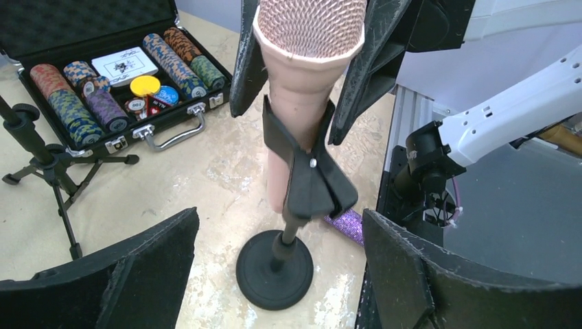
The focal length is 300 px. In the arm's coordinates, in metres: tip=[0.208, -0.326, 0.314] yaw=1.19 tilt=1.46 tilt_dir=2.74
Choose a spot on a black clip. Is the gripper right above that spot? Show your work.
Black clip: at (322, 193)
Where the gripper would land: (245, 314)
Gap right in the picture ≈ 0.023 m
Gap up in the picture ≈ 0.013 m
Picture right, in the arm's axes = (cos(yaw), sin(yaw)) = (cos(1.19), sin(1.19)) = (0.372, 0.928)
Picture up, in the arm's axes = (-sin(yaw), cos(yaw)) = (-0.928, 0.372)
Move = gap right * picture right + gap up * picture up = 0.023 * (0.372, 0.928) + 0.013 * (-0.928, 0.372) = (-0.004, 0.026) m
New position = tip + move = (0.208, -0.326) + (-0.004, 0.026) = (0.204, -0.300) m
Distance to move = sqrt((-0.004)^2 + 0.026^2) = 0.026 m
Lined up (within 0.02 m)? 0.026 >= 0.02, so no
